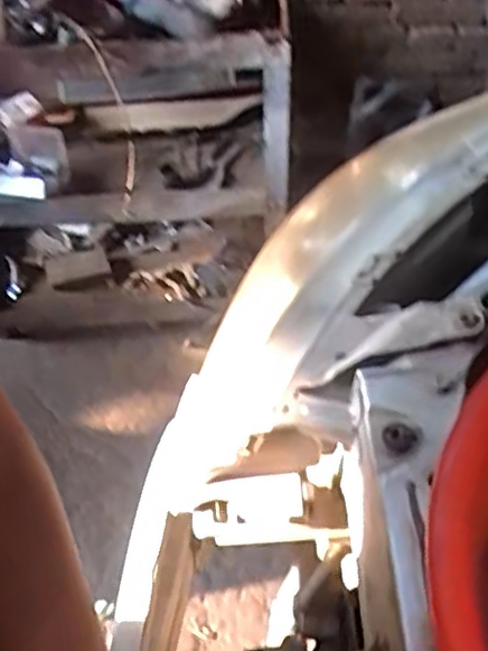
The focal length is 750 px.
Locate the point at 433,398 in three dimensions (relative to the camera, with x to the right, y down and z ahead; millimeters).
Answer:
(137, 53, 542)

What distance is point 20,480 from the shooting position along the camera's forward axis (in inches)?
14.09

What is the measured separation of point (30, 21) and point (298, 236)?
926 mm

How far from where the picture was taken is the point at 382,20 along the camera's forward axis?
1.91m

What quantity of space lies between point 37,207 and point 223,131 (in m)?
0.42

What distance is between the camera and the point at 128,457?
5.596ft

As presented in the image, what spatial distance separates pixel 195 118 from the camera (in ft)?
5.25

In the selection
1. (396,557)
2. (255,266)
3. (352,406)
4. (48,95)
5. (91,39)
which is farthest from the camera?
(48,95)

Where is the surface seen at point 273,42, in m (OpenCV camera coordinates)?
(0.045, -0.429, 1.222)

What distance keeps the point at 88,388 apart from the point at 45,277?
308mm

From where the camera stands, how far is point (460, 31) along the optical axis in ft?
5.86

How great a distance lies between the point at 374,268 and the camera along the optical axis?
0.60 metres

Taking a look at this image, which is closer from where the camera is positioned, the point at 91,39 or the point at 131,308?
the point at 91,39

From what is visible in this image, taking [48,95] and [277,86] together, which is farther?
[48,95]

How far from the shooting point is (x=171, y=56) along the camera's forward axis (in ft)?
4.08

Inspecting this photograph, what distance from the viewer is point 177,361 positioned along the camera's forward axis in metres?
1.77

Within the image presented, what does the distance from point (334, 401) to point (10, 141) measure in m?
1.21

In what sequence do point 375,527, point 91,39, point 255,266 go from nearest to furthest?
point 375,527 < point 255,266 < point 91,39

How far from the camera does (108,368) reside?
1750mm

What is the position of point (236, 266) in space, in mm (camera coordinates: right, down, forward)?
(-17, -130, 1737)

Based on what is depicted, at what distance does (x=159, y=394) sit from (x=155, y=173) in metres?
0.49

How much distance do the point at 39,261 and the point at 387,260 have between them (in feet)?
4.47

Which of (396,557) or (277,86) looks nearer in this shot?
(396,557)
